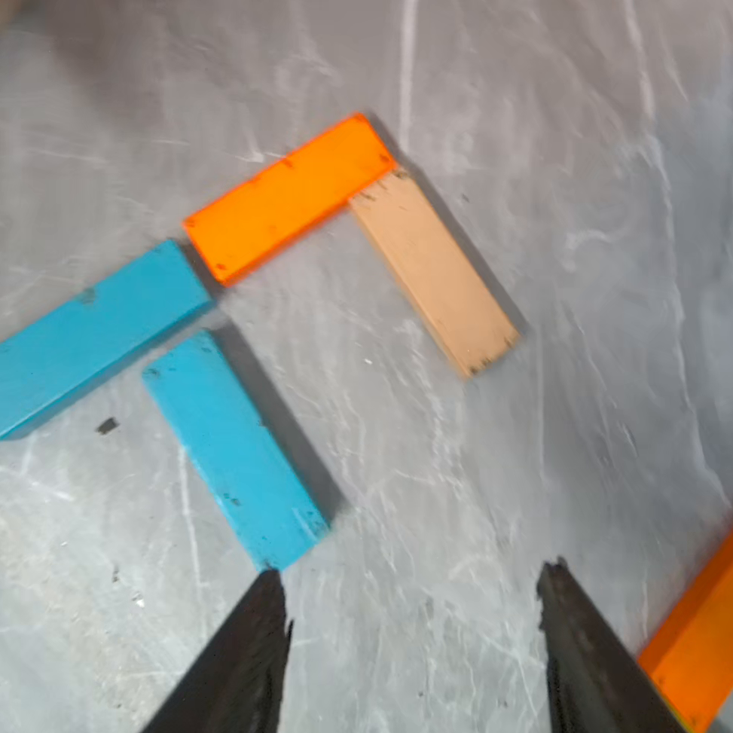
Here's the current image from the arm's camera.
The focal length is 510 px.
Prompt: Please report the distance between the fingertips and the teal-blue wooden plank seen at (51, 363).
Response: ~6.7 inches.

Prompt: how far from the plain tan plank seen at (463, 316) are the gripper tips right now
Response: ~5.2 inches.

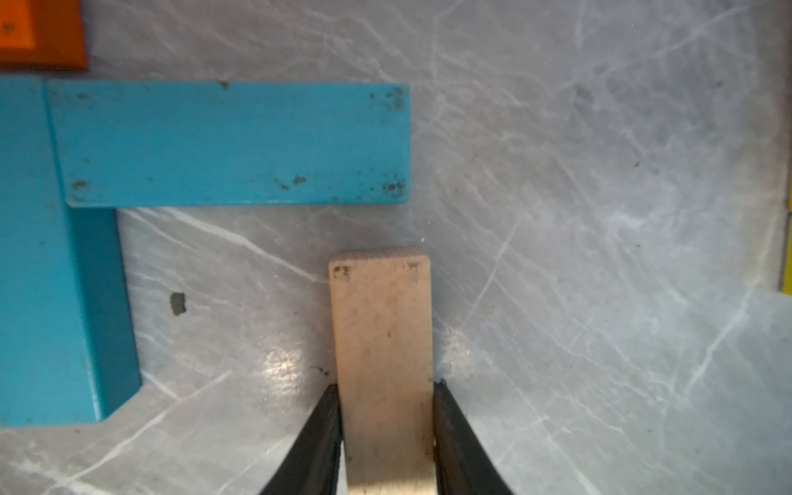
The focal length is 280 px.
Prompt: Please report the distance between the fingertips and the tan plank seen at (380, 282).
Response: ~1.7 inches.

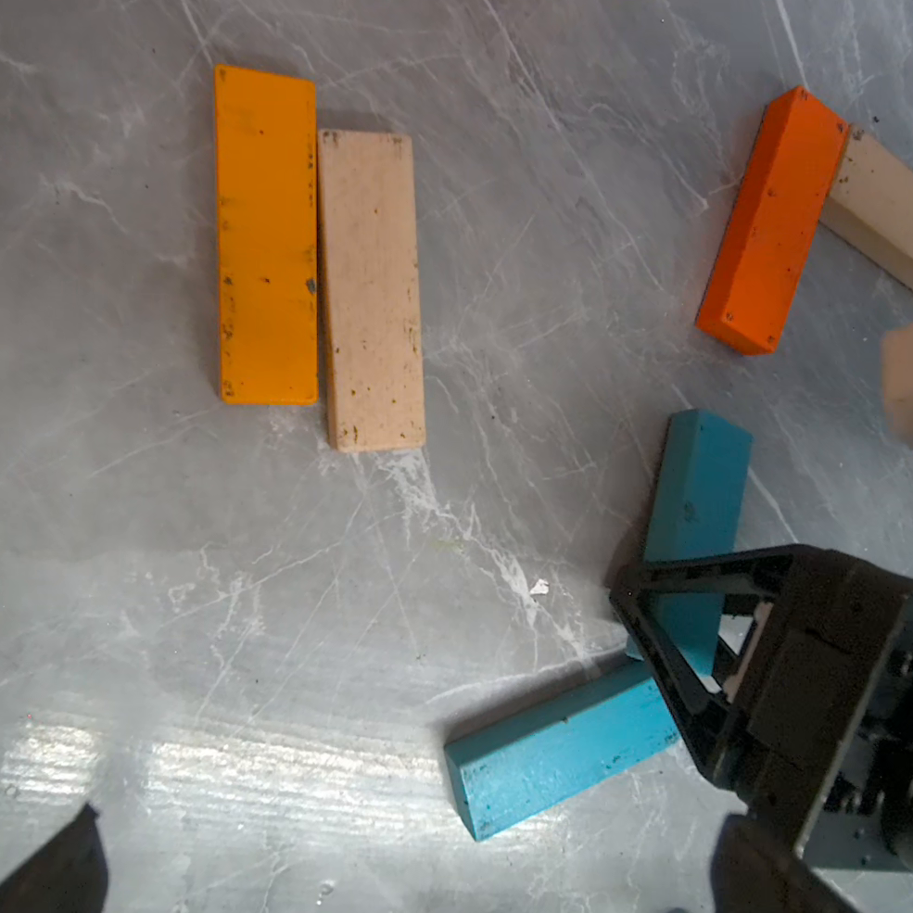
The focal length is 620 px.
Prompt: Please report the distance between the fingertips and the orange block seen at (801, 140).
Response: ~10.6 inches.

